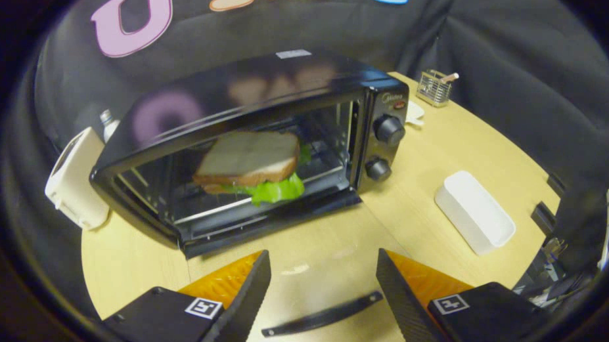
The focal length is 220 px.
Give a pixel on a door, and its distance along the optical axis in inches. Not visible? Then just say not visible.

(321, 315), 7.5 in

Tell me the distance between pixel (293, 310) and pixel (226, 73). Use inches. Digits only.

13.7

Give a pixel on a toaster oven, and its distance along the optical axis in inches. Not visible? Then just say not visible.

(243, 140), 10.9 in

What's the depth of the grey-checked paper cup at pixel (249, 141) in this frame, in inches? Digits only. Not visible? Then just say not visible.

not visible

